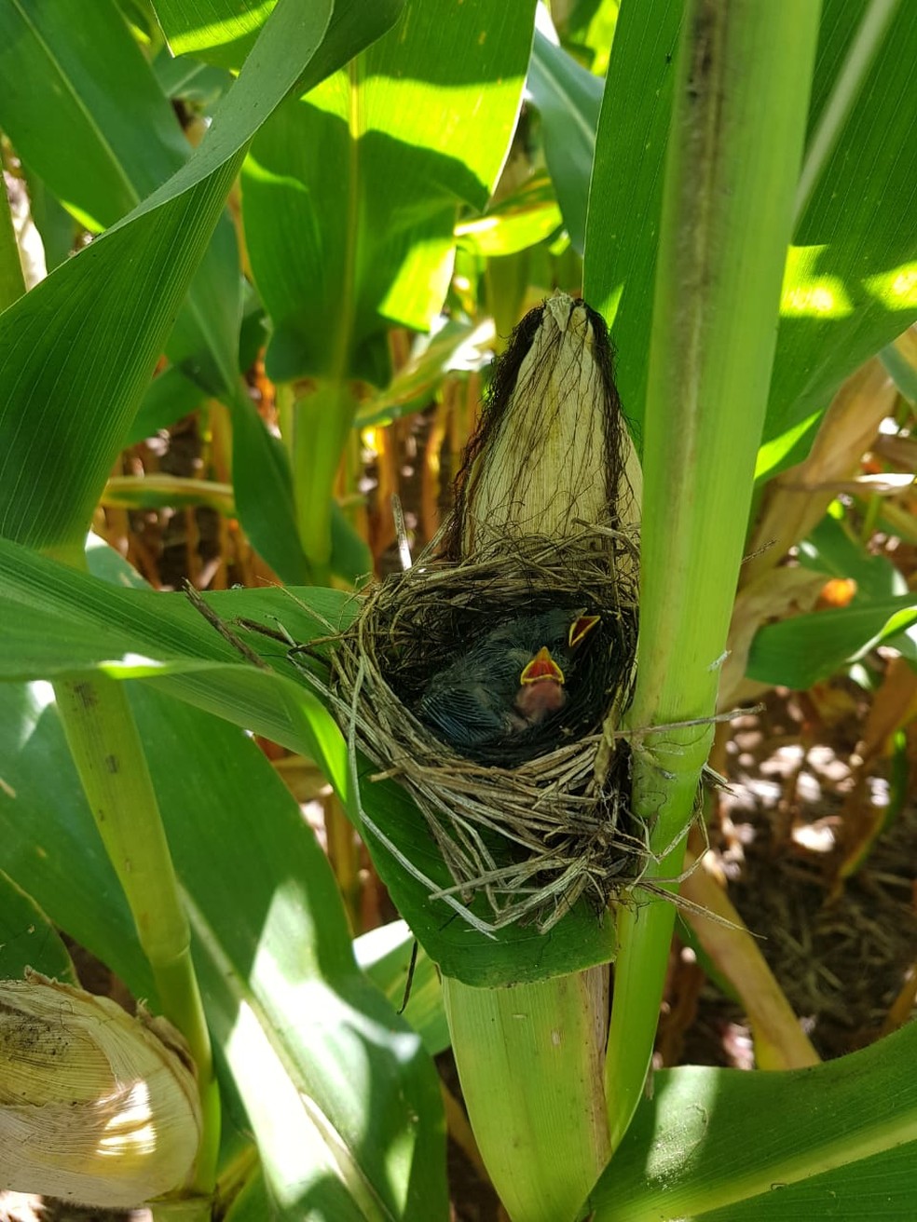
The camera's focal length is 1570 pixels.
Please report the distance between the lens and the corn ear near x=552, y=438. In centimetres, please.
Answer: I'd estimate 46.6 centimetres.
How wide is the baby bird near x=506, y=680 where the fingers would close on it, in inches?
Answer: It measures about 1.4 inches.
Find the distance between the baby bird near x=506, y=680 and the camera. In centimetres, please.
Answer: 53.3 centimetres from the camera.
